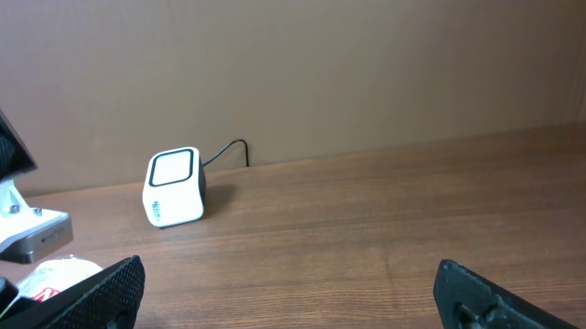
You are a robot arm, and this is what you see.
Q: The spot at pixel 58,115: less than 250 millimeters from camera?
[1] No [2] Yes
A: 1
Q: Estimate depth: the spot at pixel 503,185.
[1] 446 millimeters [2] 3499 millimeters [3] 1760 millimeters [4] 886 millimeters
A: 1
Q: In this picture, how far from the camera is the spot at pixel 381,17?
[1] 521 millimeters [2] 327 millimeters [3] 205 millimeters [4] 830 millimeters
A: 1
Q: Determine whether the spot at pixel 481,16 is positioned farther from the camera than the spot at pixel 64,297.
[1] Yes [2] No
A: 1
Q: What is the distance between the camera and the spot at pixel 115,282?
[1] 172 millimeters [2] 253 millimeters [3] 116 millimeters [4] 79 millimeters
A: 4
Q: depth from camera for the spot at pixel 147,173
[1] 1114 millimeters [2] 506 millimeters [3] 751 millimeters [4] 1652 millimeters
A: 2
